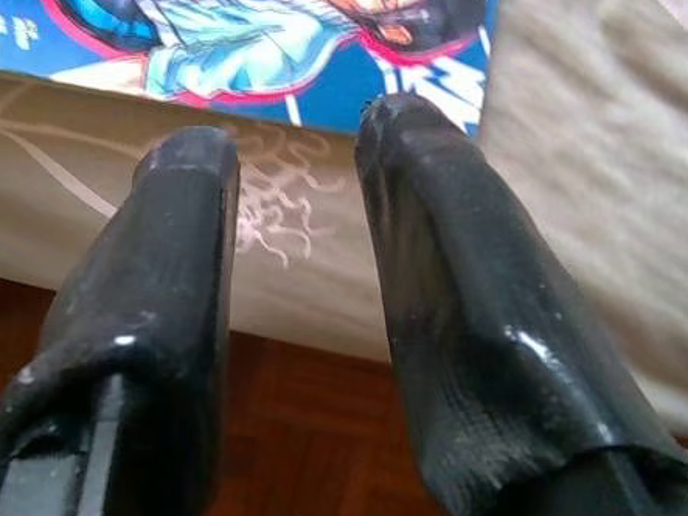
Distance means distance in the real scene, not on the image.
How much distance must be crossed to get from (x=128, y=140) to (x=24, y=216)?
6.3 cm

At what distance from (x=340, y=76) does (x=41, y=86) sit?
116mm

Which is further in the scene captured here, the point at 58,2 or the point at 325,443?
the point at 325,443

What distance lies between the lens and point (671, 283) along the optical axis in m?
0.260

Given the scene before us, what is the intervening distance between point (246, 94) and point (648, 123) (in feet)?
0.516

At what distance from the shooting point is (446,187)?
7.0 centimetres

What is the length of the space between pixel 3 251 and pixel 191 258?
0.240 metres

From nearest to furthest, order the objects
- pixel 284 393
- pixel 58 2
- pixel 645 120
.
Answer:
pixel 58 2, pixel 645 120, pixel 284 393

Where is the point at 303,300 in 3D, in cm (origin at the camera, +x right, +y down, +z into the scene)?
(-1.8, 1.8, 26.3)

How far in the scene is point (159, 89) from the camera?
0.216m

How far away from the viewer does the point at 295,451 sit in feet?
2.966

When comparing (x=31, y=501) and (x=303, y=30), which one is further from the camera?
(x=303, y=30)

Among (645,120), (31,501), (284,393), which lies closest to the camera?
(31,501)

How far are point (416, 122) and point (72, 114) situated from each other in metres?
0.187

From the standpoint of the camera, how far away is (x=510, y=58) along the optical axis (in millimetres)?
240

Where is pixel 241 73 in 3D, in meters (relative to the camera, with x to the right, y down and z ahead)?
(-0.038, -0.068, 0.220)

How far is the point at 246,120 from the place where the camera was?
0.759 ft

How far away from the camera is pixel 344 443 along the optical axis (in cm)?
90.7

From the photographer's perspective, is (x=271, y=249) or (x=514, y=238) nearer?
(x=514, y=238)

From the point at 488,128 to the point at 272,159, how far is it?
8.5 centimetres

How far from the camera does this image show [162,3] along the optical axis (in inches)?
8.50

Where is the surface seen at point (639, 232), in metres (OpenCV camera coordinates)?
(0.116, -0.011, 0.255)

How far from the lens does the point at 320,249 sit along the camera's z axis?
0.251 meters
